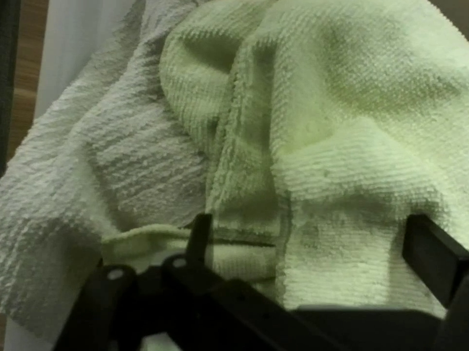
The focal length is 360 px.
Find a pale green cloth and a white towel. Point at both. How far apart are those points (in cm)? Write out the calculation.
Pale green cloth: at (331, 95), depth ≈ 16.4 cm
White towel: at (103, 178), depth ≈ 16.8 cm
Gap in the image plane ≈ 11.3 cm
Depth gap = 16.8 - 16.4 = 0.4 cm
Total distance = √(gap in the image plane² + depth gap²) = √(11.3² + 0.4²) = 11.3 cm
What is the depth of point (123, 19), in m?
0.206
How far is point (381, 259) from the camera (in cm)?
14.7
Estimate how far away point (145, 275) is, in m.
0.116
